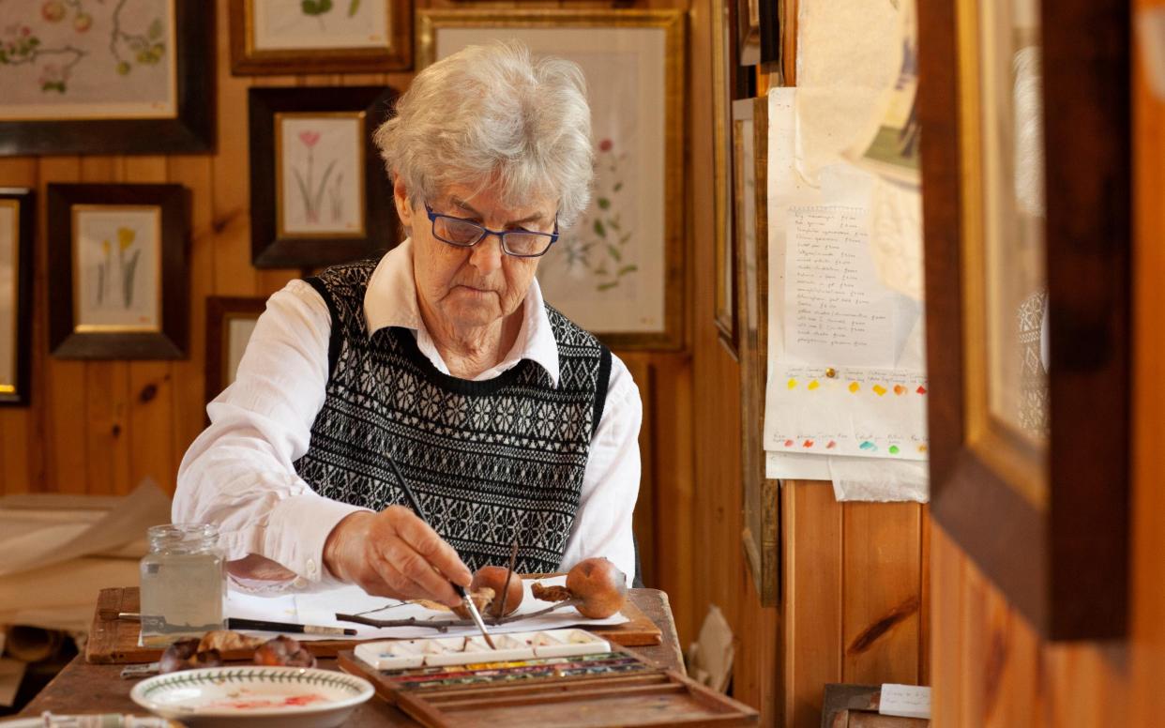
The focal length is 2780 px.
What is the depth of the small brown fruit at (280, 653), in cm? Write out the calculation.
Edges: (253, 655), (315, 657)
Actual size ~ 5.0 cm
Size in pixels = sqrt((315 - 253)**2 + (657 - 655)**2) = 62 px
Distance = focal length * actual size / size in pixels = 2780 * 5.0 / 62 = 224.2 cm
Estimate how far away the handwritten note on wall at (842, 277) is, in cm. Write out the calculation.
Edges: (835, 205), (835, 368)
Actual size ~ 16.9 cm
Size in pixels = 368 - 205 = 163 px
Distance = focal length * actual size / size in pixels = 2780 * 16.9 / 163 = 288.2 cm
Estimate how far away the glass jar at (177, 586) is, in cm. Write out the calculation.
Edges: (166, 524), (166, 647)
Actual size ~ 10.3 cm
Size in pixels = 647 - 524 = 123 px
Distance = focal length * actual size / size in pixels = 2780 * 10.3 / 123 = 232.8 cm
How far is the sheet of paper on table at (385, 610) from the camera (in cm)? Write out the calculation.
Edges: (225, 610), (630, 620)
Actual size ~ 36.1 cm
Size in pixels = sqrt((630 - 225)**2 + (620 - 610)**2) = 405 px
Distance = focal length * actual size / size in pixels = 2780 * 36.1 / 405 = 247.8 cm
